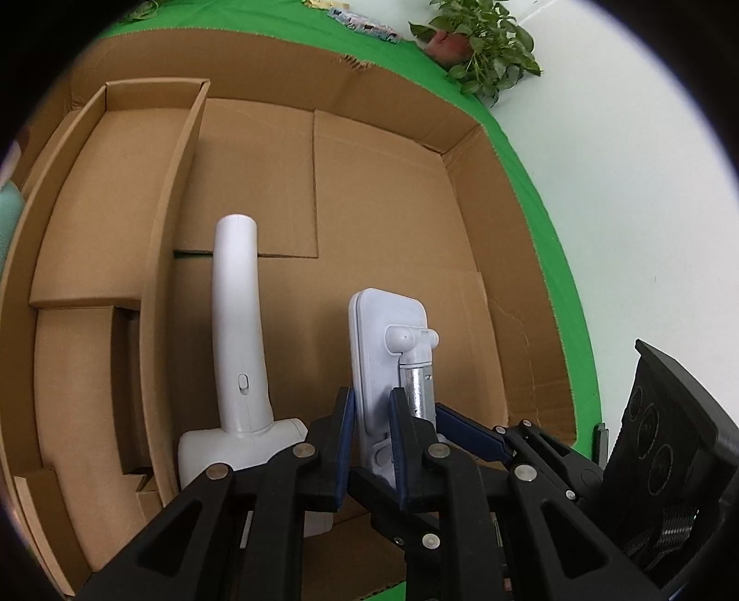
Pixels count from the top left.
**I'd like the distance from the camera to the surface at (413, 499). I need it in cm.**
Roughly 6.3cm

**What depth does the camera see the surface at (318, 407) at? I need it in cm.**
Roughly 16.0cm

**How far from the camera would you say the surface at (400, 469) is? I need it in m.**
Roughly 0.073m

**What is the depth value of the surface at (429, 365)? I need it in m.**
Roughly 0.138m

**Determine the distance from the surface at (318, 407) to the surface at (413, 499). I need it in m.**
Roughly 0.106m

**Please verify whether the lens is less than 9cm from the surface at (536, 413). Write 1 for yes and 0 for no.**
0

